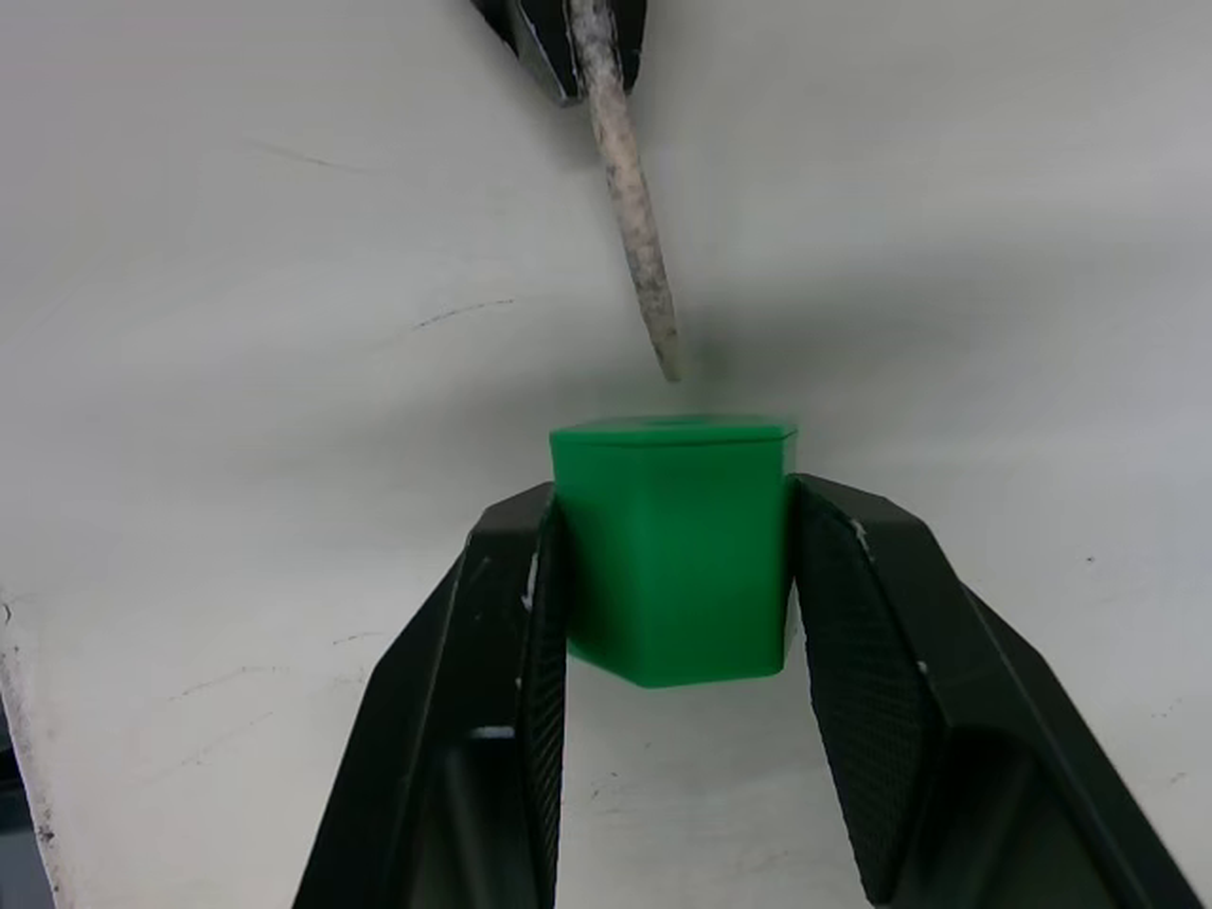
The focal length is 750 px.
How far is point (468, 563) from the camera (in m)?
0.072
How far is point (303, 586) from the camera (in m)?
0.107
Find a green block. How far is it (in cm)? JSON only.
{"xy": [671, 502], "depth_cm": 8.3}
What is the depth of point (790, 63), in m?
0.107
